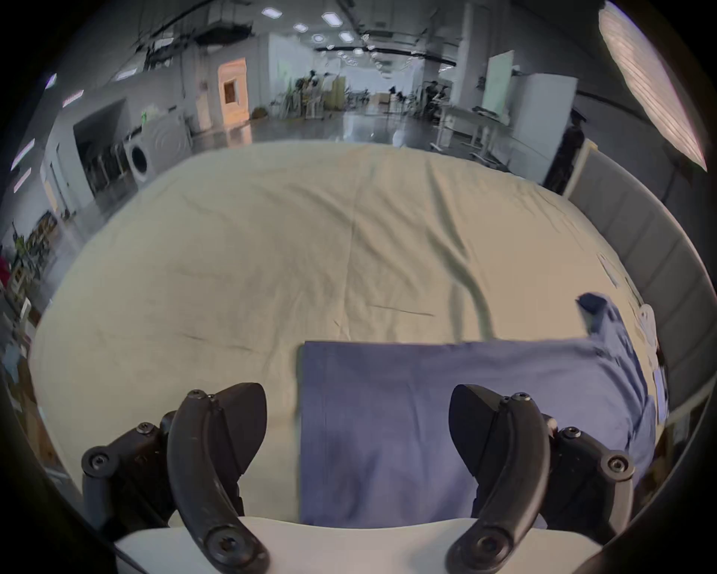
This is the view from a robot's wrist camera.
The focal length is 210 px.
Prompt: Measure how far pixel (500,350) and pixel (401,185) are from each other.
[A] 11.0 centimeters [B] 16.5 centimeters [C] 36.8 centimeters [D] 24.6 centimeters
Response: C

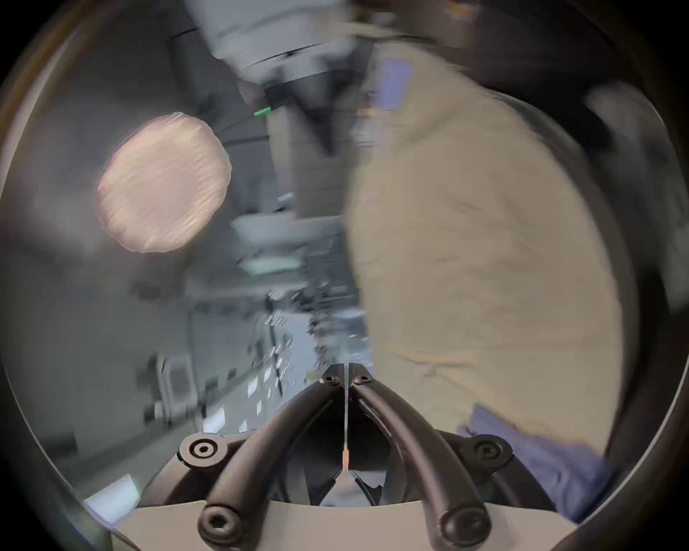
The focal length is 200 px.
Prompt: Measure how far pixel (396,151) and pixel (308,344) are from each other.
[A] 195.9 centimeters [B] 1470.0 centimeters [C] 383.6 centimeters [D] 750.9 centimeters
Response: D

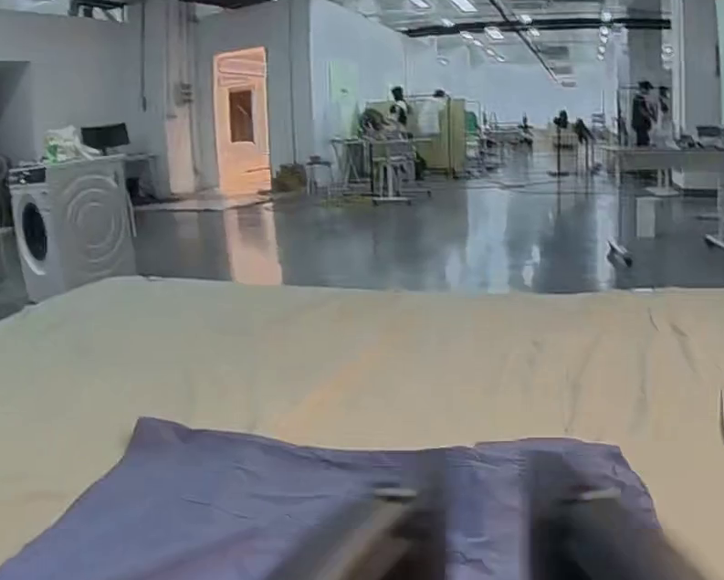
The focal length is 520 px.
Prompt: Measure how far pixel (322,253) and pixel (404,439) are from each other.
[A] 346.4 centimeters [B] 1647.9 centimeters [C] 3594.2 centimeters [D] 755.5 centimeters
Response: A

